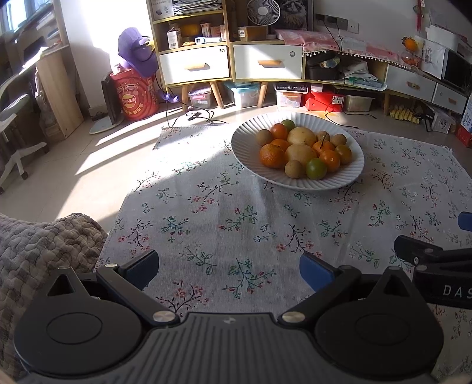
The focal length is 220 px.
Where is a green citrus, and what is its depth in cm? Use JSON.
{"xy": [316, 168], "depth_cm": 26.3}
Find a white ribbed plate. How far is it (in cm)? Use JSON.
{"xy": [348, 177], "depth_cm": 25.5}
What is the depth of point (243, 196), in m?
0.29
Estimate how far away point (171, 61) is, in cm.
92.5
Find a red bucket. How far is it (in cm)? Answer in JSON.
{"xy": [133, 97], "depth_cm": 110.2}
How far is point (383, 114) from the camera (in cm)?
108.0
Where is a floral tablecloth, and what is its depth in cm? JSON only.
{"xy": [224, 219], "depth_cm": 26.6}
